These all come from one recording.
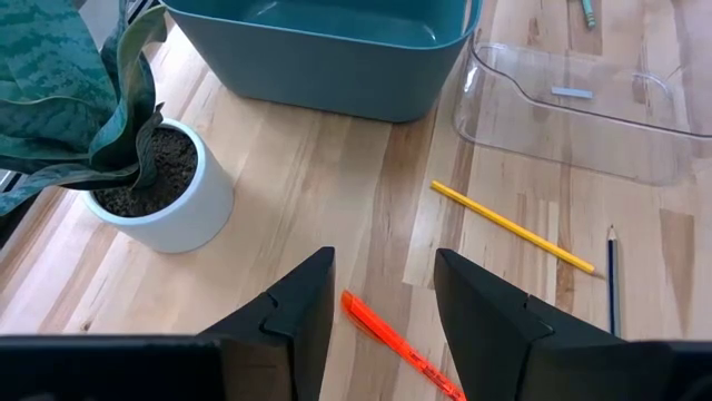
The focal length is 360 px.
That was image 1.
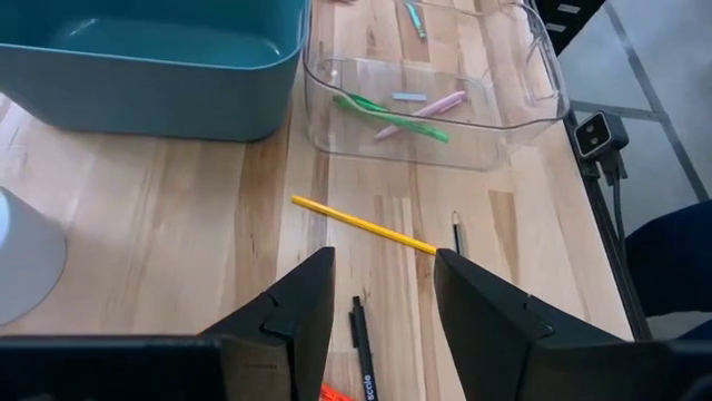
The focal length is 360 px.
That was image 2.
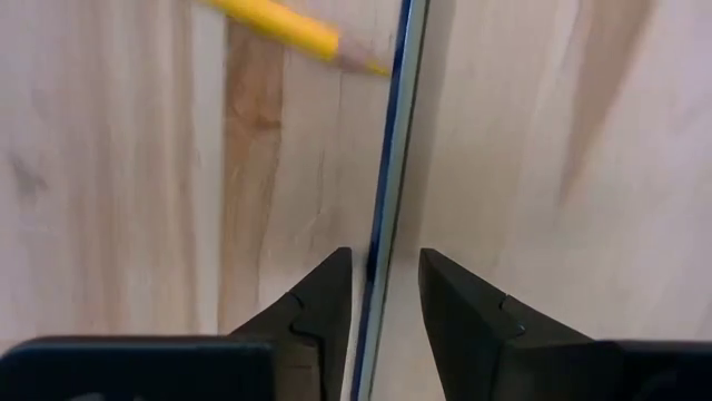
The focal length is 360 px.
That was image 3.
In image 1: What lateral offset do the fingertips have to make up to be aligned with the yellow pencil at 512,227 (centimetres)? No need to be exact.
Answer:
13 centimeters right.
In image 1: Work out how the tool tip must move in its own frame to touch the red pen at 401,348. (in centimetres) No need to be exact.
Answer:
2 centimeters right, 15 centimeters down, 14 centimeters forward.
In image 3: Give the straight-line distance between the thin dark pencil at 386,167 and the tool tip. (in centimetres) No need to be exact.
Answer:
Around 3 centimeters.
